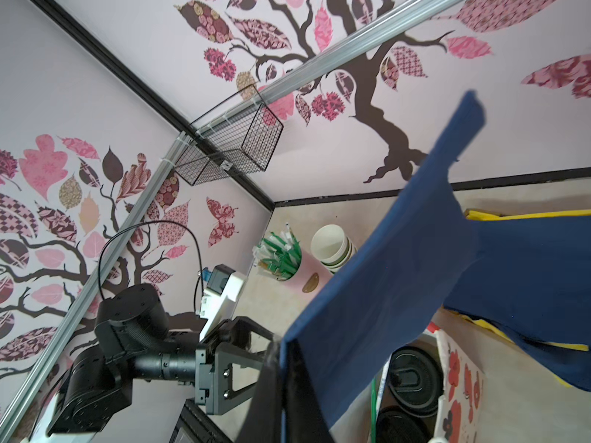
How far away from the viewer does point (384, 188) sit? The depth of point (384, 188) is 80.2 cm.
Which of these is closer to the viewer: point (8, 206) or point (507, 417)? Between point (8, 206) and point (507, 417), the lens is nearest to point (507, 417).
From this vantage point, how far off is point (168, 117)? The distance from the camera to point (168, 117) is 78.1 cm.
